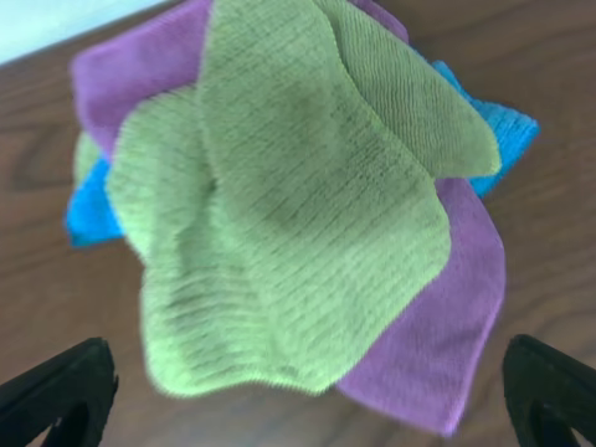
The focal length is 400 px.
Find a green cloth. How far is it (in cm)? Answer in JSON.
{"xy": [278, 162], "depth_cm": 17.8}
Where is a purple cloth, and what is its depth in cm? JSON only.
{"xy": [409, 380], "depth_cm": 21.0}
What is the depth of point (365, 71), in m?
0.187
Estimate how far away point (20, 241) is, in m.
0.271
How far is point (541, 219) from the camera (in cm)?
25.0
